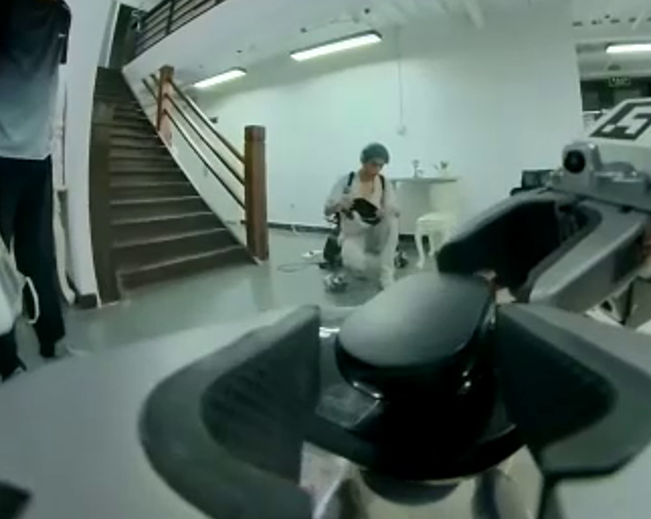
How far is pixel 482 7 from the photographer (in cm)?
208.9

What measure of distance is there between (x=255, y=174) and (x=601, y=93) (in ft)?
18.027

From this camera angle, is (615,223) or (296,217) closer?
(615,223)

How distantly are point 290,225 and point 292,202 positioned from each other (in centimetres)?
32.2

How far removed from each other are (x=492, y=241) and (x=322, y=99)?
3.987m

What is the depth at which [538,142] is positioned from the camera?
2300 millimetres

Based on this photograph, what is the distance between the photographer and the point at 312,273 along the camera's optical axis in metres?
2.671

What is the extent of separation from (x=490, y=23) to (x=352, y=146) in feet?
7.104

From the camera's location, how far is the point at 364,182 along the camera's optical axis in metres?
2.114

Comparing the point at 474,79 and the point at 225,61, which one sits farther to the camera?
the point at 225,61

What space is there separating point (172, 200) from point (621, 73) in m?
6.119

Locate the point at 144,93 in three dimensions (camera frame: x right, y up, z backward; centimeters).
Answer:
(-299.6, 233.8, -420.7)

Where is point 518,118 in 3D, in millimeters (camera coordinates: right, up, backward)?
(1870, 1317, -2335)

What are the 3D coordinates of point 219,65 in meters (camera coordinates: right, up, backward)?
(-1.819, 2.849, -4.148)

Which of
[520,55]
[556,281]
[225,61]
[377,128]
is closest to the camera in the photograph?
[556,281]

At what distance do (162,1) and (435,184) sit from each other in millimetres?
5279

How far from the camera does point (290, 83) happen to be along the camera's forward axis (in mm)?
3861

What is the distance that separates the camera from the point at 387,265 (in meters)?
2.192

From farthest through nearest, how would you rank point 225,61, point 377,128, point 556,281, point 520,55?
point 225,61, point 377,128, point 520,55, point 556,281

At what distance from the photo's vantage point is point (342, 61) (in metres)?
3.299

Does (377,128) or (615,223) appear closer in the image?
(615,223)

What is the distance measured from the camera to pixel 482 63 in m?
2.357

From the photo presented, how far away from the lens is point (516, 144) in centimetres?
243.0
